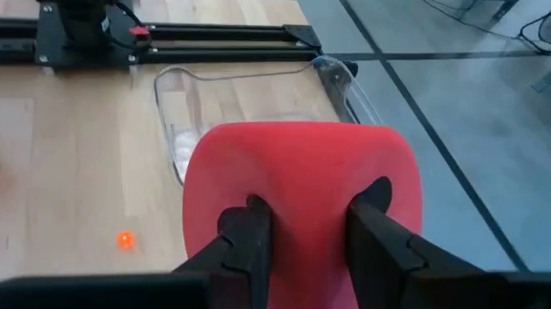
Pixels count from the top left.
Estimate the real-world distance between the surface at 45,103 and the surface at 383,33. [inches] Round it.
94 inches.
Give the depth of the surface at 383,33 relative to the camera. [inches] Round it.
92 inches.
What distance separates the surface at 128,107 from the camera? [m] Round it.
0.43 metres.
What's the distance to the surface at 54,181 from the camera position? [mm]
354 millimetres.
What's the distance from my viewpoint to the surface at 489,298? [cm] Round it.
4 centimetres.
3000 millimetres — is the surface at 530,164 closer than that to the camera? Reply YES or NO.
YES.
